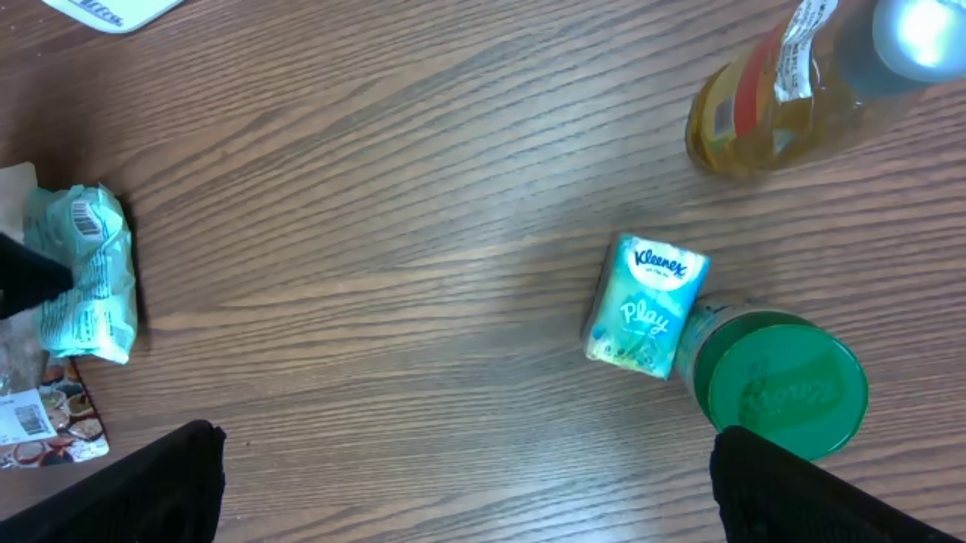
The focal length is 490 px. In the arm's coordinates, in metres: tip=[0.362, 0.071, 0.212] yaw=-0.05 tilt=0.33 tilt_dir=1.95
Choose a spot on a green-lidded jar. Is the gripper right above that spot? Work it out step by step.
Green-lidded jar: pixel (773, 376)
Going straight down, the gripper lands at: (529, 282)
Offset right in the image ~ 0.111 m
Offset up in the image ~ -0.026 m
Image right, in the arm's axes = (cos(yaw), sin(yaw)) = (cos(-0.05), sin(-0.05)) = (0.999, -0.050)
Image up, in the arm's axes = (-sin(yaw), cos(yaw)) = (0.050, 0.999)
Move = offset right * image right + offset up * image up = 0.111 * (0.999, -0.050) + (-0.026) * (0.050, 0.999) = (0.110, -0.032) m
Target = tip + move = (0.362, 0.071) + (0.110, -0.032) = (0.472, 0.039) m
Distance to move = sqrt(0.110**2 + (-0.032)**2) = 0.115 m
Lined up (within 0.02 m)? 0.115 >= 0.02, so no
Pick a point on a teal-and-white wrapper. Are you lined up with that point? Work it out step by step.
Teal-and-white wrapper: pixel (76, 227)
Going straight down, the gripper lands at: (529, 282)
Offset right in the image ~ -0.313 m
Offset up in the image ~ 0.030 m
Image right, in the arm's axes = (cos(yaw), sin(yaw)) = (cos(-0.05), sin(-0.05)) = (0.999, -0.050)
Image up, in the arm's axes = (-sin(yaw), cos(yaw)) = (0.050, 0.999)
Move = offset right * image right + offset up * image up = -0.313 * (0.999, -0.050) + 0.030 * (0.050, 0.999) = (-0.311, 0.046) m
Target = tip + move = (0.362, 0.071) + (-0.311, 0.046) = (0.051, 0.117) m
Distance to move = sqrt((-0.311)**2 + 0.046**2) = 0.314 m
Lined up (within 0.02 m)? 0.314 >= 0.02, so no
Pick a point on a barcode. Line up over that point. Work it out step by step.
Barcode: pixel (27, 414)
Going straight down, the gripper lands at: (529, 282)
Offset right in the image ~ -0.361 m
Offset up in the image ~ -0.106 m
Image right, in the arm's axes = (cos(yaw), sin(yaw)) = (cos(-0.05), sin(-0.05)) = (0.999, -0.050)
Image up, in the arm's axes = (-sin(yaw), cos(yaw)) = (0.050, 0.999)
Move = offset right * image right + offset up * image up = -0.361 * (0.999, -0.050) + (-0.106) * (0.050, 0.999) = (-0.366, -0.088) m
Target = tip + move = (0.362, 0.071) + (-0.366, -0.088) = (-0.004, -0.017) m
Distance to move = sqrt((-0.366)**2 + (-0.088)**2) = 0.376 m
Lined up to begin with (within 0.02 m)? 0.376 >= 0.02, so no
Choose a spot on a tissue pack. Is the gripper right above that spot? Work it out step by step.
Tissue pack: pixel (652, 276)
Going straight down, the gripper lands at: (529, 282)
Offset right in the image ~ 0.068 m
Offset up in the image ~ 0.009 m
Image right, in the arm's axes = (cos(yaw), sin(yaw)) = (cos(-0.05), sin(-0.05)) = (0.999, -0.050)
Image up, in the arm's axes = (-sin(yaw), cos(yaw)) = (0.050, 0.999)
Move = offset right * image right + offset up * image up = 0.068 * (0.999, -0.050) + 0.009 * (0.050, 0.999) = (0.068, 0.006) m
Target = tip + move = (0.362, 0.071) + (0.068, 0.006) = (0.430, 0.077) m
Distance to move = sqrt(0.068**2 + 0.006**2) = 0.068 m
Lined up (within 0.02 m)? 0.068 >= 0.02, so no
